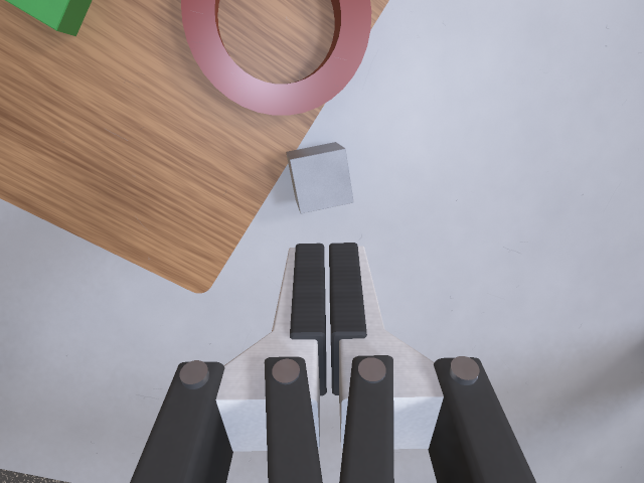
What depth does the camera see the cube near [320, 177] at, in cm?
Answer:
29cm.
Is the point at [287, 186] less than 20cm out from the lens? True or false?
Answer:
false
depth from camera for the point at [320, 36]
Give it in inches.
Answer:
The camera is 11in from the point at [320, 36].
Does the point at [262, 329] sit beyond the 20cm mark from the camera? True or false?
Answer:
true
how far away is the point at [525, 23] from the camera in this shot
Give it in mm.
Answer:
It's roughly 308mm from the lens.
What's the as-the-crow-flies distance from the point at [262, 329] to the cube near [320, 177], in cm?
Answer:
roughly 14cm
